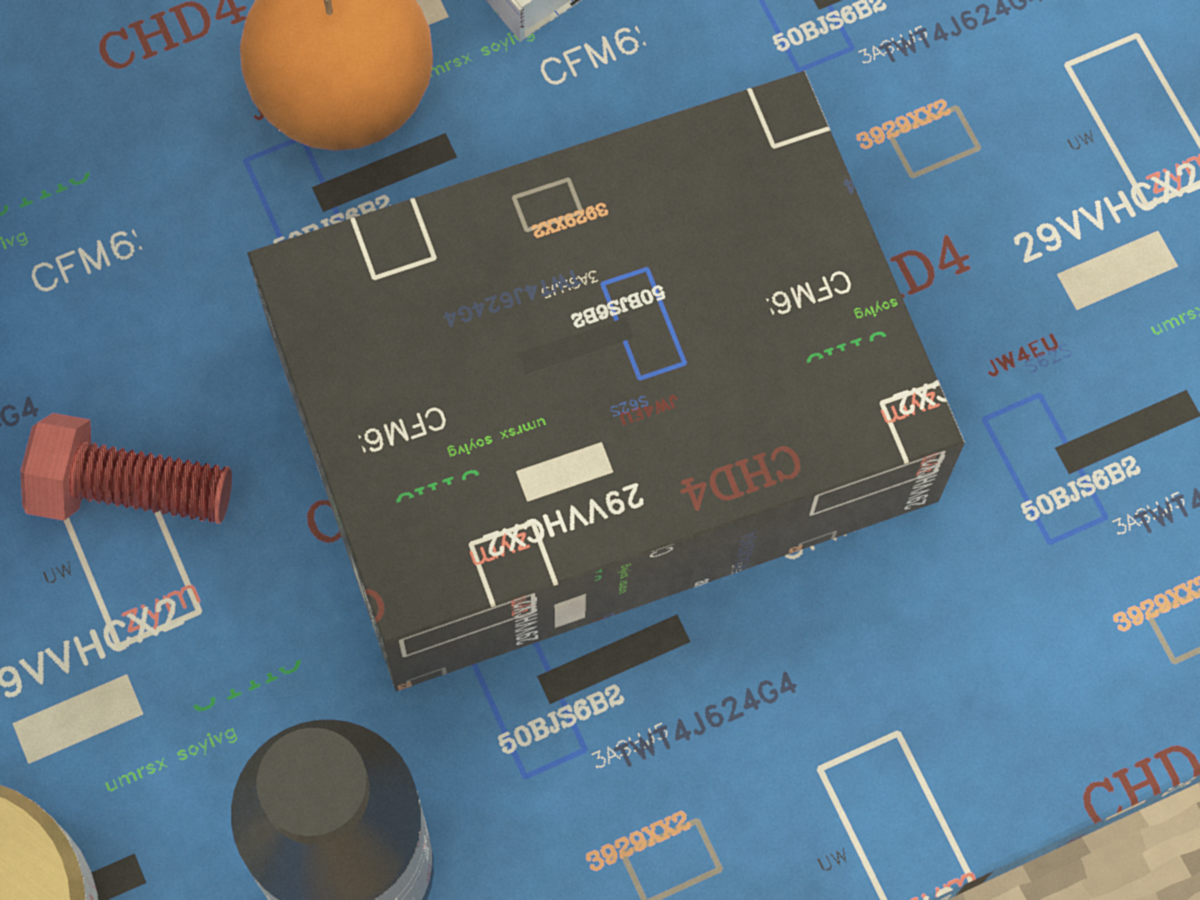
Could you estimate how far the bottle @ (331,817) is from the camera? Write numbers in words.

Twenty-eight inches

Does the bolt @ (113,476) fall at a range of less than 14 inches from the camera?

No

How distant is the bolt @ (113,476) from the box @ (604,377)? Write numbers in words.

Seven inches

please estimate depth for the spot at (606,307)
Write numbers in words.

Thirty-four inches

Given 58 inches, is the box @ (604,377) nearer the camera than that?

Yes

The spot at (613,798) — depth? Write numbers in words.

Thirty-four inches

